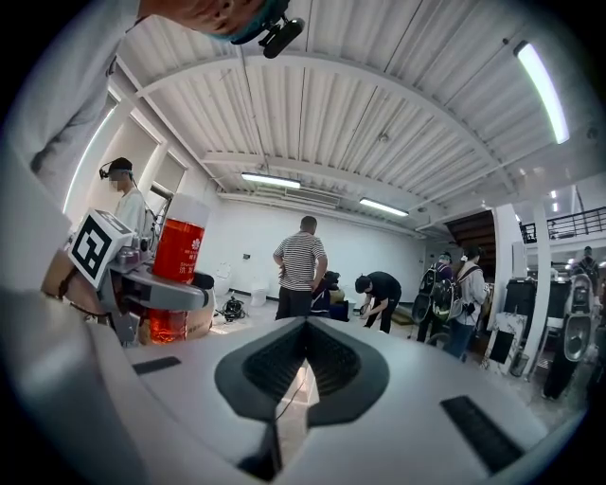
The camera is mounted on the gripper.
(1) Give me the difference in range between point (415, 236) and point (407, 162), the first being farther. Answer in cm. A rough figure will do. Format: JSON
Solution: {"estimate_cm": 214}
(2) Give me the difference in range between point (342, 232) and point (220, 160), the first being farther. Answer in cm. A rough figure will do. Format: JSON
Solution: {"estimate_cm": 170}
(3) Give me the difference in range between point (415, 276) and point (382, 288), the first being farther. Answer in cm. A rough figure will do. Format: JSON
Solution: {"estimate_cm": 218}
